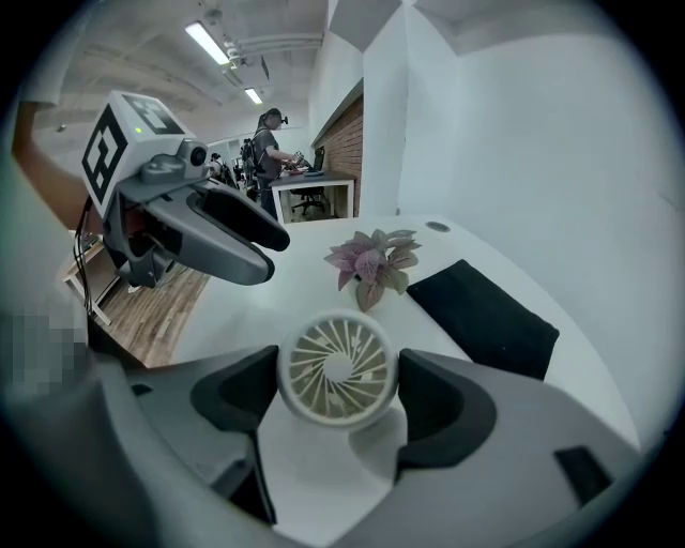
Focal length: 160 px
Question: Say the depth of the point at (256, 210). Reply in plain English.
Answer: In this image, the depth of the point at (256, 210) is roughly 14.1 centimeters.

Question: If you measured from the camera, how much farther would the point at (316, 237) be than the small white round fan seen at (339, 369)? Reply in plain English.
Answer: The distance from the camera to the point at (316, 237) minus the distance to the small white round fan seen at (339, 369) comes out to 25.9 centimeters.

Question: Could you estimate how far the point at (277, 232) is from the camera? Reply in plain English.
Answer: Relative to the camera, the point at (277, 232) sits at a depth of 15.1 centimeters.

